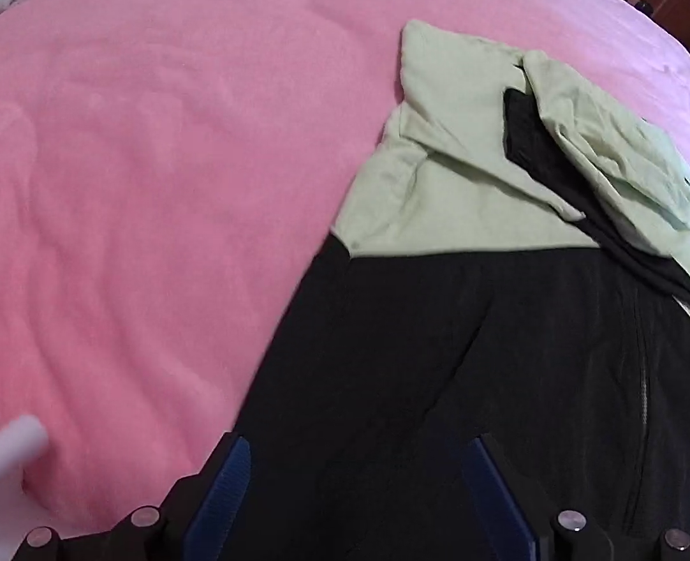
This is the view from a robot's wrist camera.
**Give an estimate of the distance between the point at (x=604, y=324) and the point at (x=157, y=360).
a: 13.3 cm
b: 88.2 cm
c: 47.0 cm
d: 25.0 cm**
d

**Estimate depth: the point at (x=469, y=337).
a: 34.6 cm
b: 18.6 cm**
b

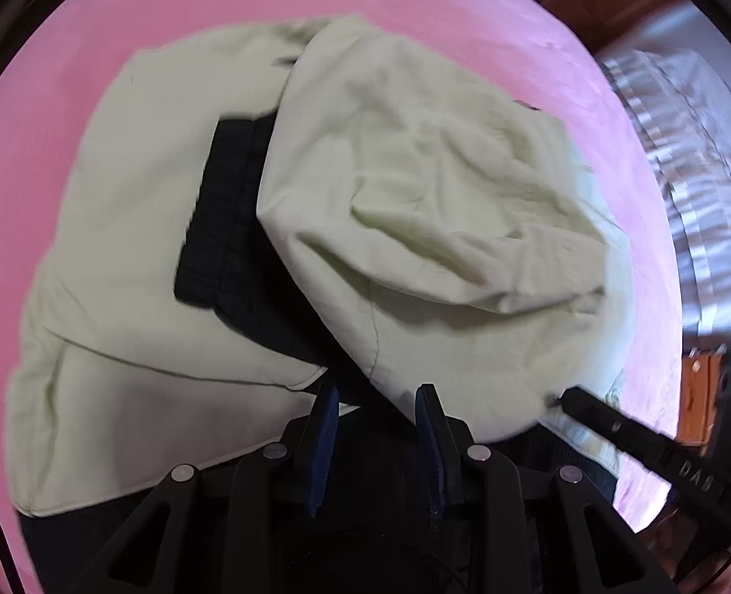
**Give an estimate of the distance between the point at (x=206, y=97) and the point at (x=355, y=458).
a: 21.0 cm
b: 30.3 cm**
a

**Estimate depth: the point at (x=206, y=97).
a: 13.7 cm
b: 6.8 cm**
a

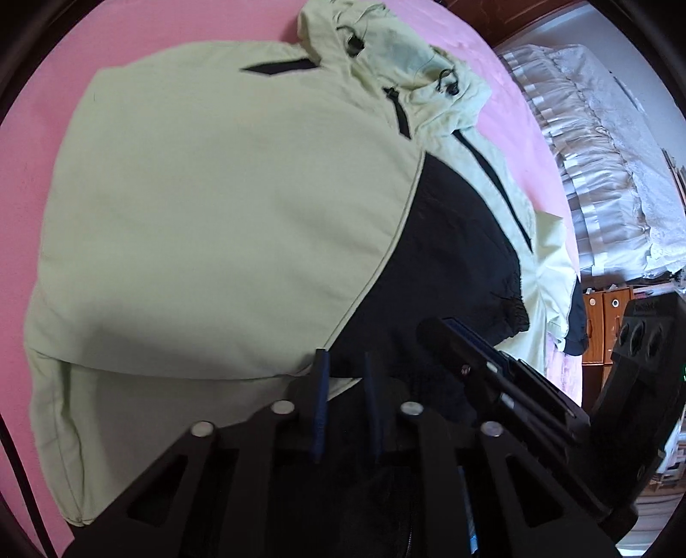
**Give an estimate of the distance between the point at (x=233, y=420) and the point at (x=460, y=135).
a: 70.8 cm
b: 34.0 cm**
b

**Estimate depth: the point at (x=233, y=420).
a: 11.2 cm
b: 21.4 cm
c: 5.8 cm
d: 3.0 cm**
a

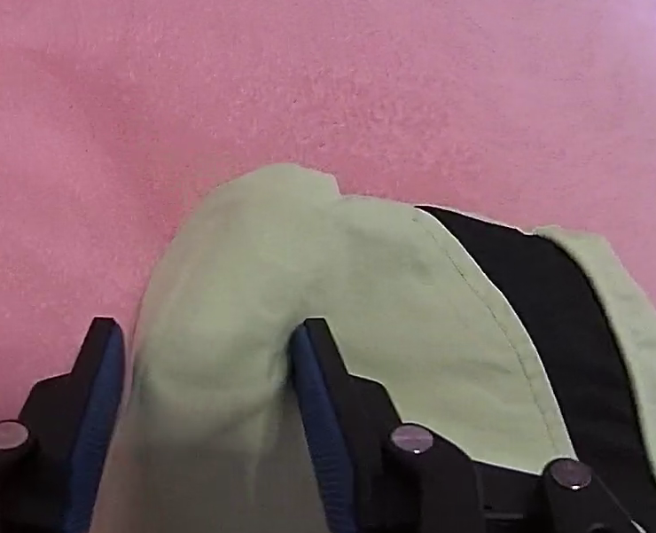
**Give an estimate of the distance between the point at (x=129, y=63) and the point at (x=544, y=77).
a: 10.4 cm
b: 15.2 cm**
b

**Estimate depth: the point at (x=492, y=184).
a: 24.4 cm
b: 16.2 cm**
b

